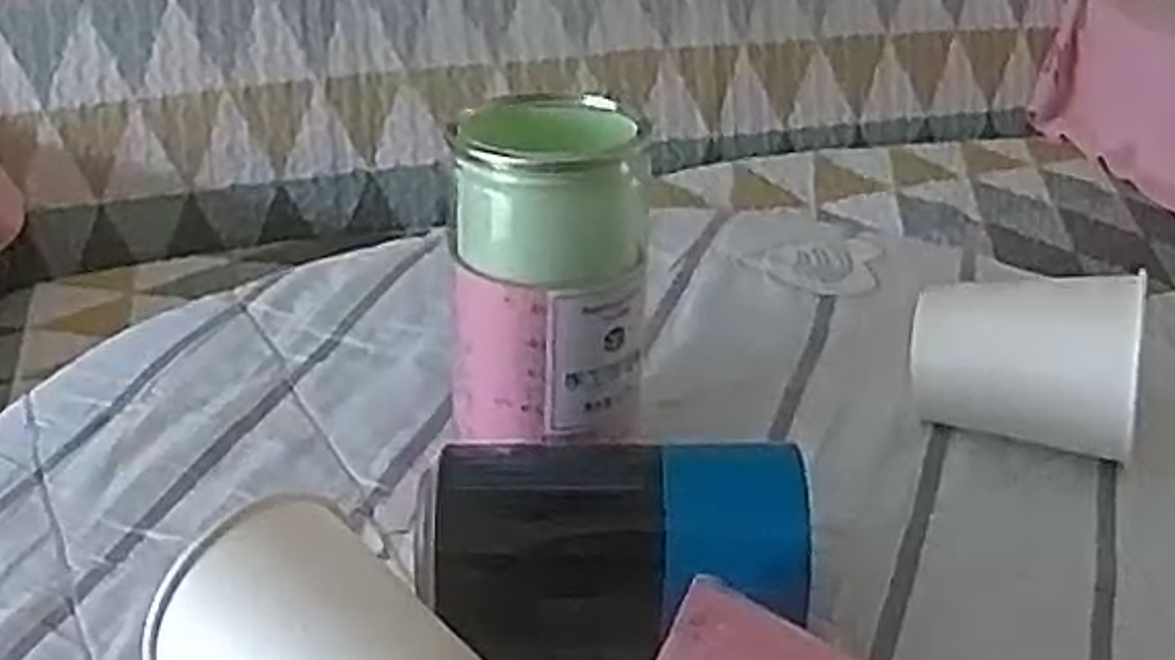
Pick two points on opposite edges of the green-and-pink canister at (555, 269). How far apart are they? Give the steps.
Actual span ~ 6.1 cm
Edges: (454, 269), (644, 269)
Apparent span = 644 - 454 = 190 px
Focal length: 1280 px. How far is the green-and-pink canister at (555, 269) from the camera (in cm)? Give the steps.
Depth = focal length * actual span / apparent span = 1280 * 6.1 / 190 = 41.1 cm
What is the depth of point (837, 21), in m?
1.509
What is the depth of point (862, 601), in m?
0.391
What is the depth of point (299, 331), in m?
0.553
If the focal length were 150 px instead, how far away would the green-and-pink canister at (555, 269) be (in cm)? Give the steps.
Depth = focal length * actual span / apparent span = 150 * 6.1 / 190 = 4.8 cm
